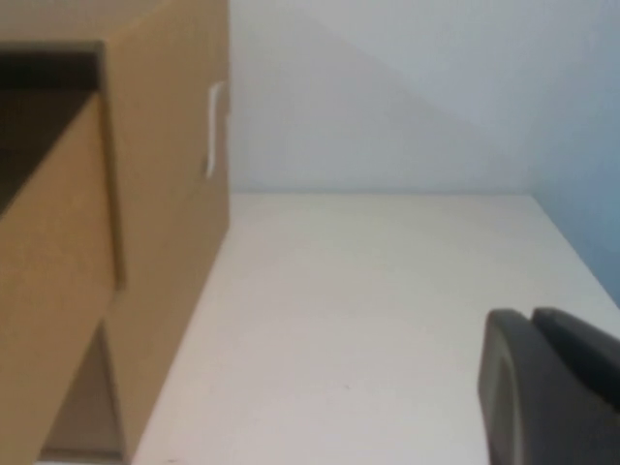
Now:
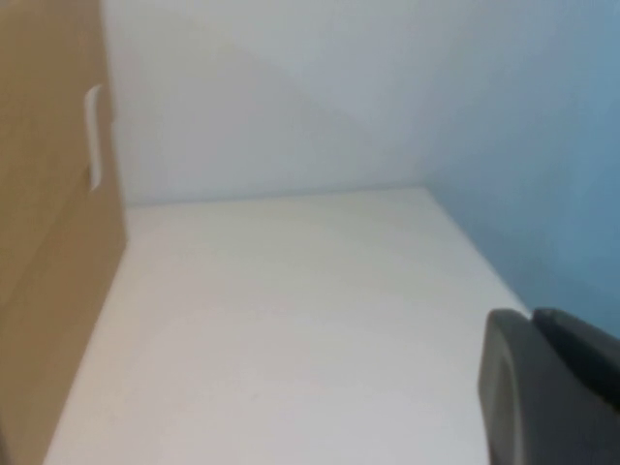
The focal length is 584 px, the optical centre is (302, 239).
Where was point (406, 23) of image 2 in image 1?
[531, 25]
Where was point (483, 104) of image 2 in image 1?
[606, 113]
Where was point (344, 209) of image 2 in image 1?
[444, 212]
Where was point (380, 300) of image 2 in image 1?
[477, 311]
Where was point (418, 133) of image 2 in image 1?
[532, 138]
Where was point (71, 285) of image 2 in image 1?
[183, 266]
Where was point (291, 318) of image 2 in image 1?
[384, 318]
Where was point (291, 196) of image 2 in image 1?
[390, 193]
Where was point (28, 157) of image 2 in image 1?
[161, 147]
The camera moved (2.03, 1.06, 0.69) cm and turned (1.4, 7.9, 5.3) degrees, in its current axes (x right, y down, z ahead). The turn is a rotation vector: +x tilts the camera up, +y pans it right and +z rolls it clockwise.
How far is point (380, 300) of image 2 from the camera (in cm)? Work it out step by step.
In image 1: (477, 311)
Lens distortion: small
Without the rotation = (477, 311) rotated by (-1.4, -7.9, -5.3) degrees = (399, 311)
Shift in x = 399 - 380 = 19 px
Pixels from centre = 399 - 302 = 97 px
Depth = (focal length * move right - pixels from centre * move ahead) / shift = (584 * 2.03 - 97 * 0.69) / 19 = (1185.52 - 66.93) / 19 = 1118.59 / 19 = 58.9 cm
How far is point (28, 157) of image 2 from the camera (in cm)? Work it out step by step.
In image 1: (161, 147)
Lens distortion: small
Without the rotation = (161, 147) rotated by (-1.4, -7.9, -5.3) degrees = (65, 176)
Shift in x = 65 - 28 = 37 px
Pixels from centre = 65 - 302 = -237 px
Depth = (focal length * move right - pixels from centre * move ahead) / shift = (584 * 2.03 - (-237) * 0.69) / 37 = (1185.52 - (-163.53)) / 37 = 1349.05 / 37 = 36.5 cm
